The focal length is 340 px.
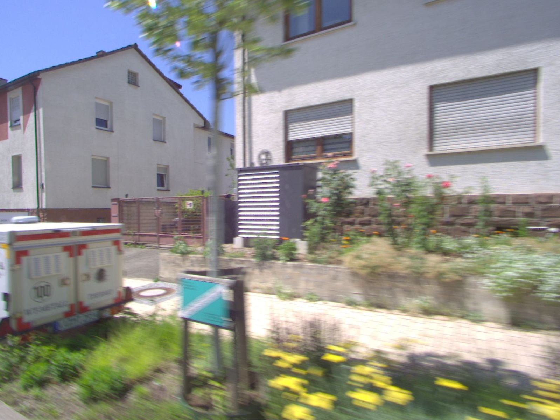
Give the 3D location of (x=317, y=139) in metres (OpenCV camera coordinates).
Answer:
(0.90, -1.64, 8.47)

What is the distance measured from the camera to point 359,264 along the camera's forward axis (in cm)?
493

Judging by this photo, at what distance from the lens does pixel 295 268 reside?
551cm

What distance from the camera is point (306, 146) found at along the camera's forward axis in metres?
8.71

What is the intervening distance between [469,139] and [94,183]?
621 inches

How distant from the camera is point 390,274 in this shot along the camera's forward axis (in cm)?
485

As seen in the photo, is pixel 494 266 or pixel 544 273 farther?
pixel 494 266

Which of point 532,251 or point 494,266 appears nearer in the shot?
point 494,266

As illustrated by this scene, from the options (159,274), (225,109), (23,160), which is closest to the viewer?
(225,109)

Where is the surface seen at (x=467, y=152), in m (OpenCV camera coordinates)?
(3.58, -1.06, 6.88)

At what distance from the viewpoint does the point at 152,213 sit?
13417 millimetres

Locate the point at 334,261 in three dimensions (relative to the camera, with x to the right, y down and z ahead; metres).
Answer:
(0.85, 0.79, 5.45)

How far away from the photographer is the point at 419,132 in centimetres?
732

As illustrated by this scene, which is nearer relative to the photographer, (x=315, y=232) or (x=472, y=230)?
(x=315, y=232)

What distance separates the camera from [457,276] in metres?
4.41

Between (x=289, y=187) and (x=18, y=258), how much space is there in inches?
179

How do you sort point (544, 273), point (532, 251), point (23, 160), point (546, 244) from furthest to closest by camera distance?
point (23, 160) > point (546, 244) > point (532, 251) > point (544, 273)

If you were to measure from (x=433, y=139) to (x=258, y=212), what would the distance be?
3.84 m

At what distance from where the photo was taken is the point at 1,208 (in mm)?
16182

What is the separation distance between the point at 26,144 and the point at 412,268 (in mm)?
17013

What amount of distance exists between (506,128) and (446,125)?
986 mm

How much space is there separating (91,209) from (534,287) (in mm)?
16804

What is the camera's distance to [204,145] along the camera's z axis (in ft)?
79.5
